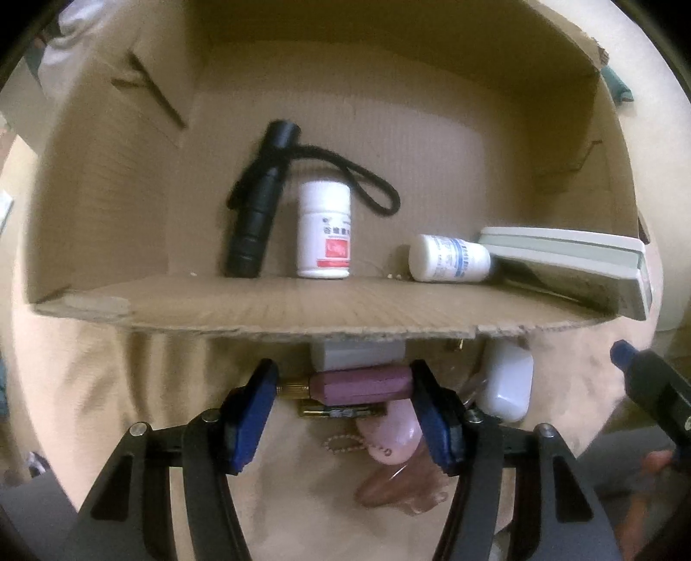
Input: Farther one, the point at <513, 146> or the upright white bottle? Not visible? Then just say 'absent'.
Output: That would be the point at <513, 146>.
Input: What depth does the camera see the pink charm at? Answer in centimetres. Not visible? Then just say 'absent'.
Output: 12.0 centimetres.
